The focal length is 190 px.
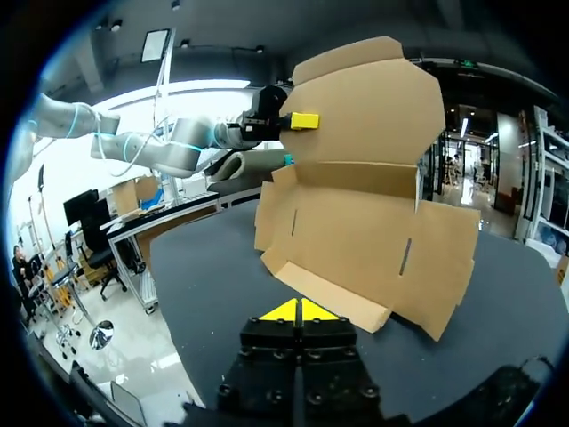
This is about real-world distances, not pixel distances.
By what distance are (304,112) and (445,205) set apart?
0.239 m

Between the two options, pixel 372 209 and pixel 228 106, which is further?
pixel 228 106

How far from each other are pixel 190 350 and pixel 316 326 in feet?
0.658

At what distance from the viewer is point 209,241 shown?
0.473 meters

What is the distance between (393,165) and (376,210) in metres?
0.061

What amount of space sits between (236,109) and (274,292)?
3.569m

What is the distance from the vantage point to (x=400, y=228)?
0.629 ft

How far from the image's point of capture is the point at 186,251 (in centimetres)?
42.6

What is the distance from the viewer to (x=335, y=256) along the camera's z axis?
0.860 ft

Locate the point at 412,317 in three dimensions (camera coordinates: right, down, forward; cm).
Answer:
(13.8, 10.6, 17.2)

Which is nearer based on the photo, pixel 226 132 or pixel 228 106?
pixel 226 132

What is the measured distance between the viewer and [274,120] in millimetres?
286

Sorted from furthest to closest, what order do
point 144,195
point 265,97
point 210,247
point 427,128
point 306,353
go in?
point 144,195 → point 210,247 → point 265,97 → point 427,128 → point 306,353

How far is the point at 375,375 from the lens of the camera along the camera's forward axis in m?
0.131

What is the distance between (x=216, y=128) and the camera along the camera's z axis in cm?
38.7

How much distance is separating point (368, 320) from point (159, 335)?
4.725 ft

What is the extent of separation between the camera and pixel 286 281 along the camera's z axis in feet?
0.977

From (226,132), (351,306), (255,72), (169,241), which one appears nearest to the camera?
(351,306)

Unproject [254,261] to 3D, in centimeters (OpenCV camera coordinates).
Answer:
(-8.5, 6.7, 36.8)

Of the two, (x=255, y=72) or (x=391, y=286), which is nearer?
(x=391, y=286)

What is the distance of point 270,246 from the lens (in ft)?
1.085

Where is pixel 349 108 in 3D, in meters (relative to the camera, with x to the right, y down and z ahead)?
(0.068, -0.153, 0.199)

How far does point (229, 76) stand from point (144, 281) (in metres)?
3.401
